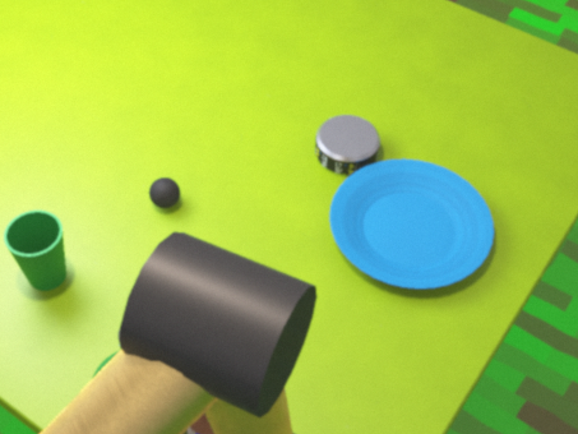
distance camera to the cup near (x=37, y=239) (m):
1.005
the can near (x=347, y=144) camera depth (m):
1.120
depth reading for the plate near (x=411, y=224) (m):
1.082
farther from camera (point (x=553, y=289) vs point (x=440, y=254)):
point (x=553, y=289)
lens-to-ball near (x=165, y=193) distance (m):
1.061
Euclidean distance the cup near (x=37, y=239) to the plate near (x=411, y=224) (m):
0.459
depth reading for point (x=356, y=254) (m):
1.035
